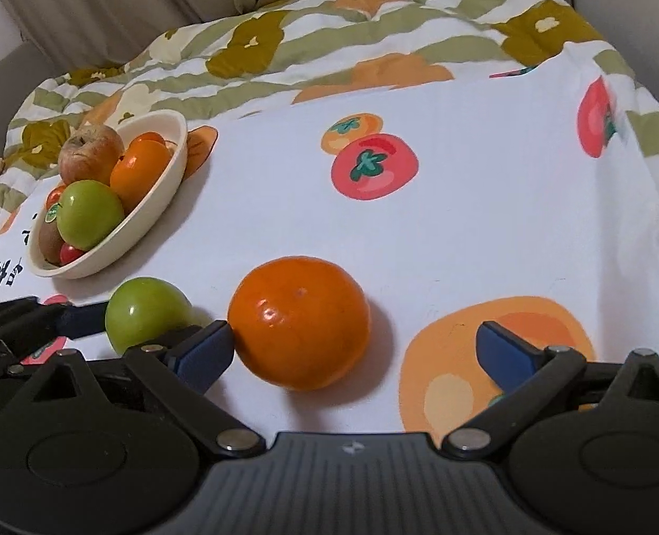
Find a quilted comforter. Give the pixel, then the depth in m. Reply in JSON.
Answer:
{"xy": [345, 38], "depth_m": 0.685}

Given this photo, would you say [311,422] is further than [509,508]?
Yes

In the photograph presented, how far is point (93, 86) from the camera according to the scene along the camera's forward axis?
1.145 m

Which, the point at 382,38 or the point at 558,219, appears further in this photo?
the point at 382,38

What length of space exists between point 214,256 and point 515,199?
7.36 inches

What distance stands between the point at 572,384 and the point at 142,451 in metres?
0.086

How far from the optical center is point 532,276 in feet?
0.566

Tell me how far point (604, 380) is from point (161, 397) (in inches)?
3.87

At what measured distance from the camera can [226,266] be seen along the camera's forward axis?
9.50 inches

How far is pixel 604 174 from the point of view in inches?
6.42

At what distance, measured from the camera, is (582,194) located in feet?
0.598

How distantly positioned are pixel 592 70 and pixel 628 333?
198 millimetres

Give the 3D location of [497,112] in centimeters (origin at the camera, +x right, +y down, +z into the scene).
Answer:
(11.7, -10.7, 24.2)

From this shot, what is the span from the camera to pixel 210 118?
0.775 m

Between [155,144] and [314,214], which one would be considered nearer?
[314,214]

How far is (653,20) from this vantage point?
0.493m

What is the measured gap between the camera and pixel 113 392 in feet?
0.270

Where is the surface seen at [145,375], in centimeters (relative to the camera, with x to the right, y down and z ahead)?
(-4.1, 2.5, 7.9)
